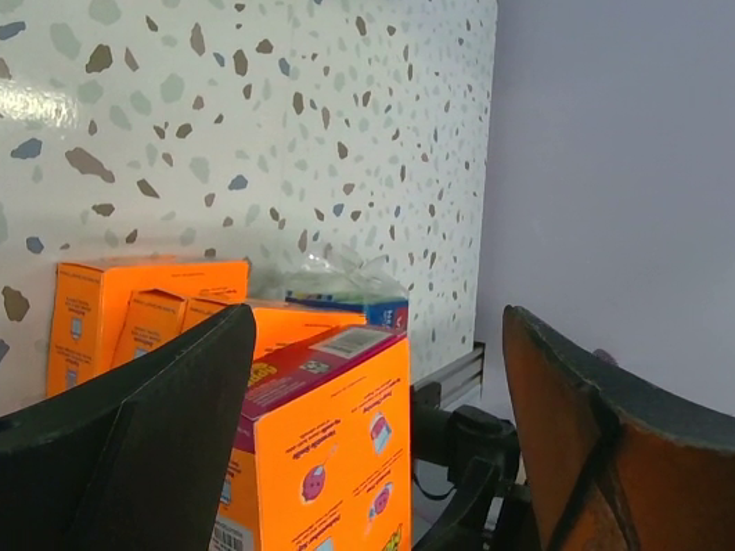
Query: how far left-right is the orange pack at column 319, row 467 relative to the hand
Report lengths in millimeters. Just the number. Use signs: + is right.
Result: -29
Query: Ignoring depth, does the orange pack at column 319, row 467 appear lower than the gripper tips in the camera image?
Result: yes
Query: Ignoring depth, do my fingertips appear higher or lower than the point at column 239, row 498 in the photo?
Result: higher
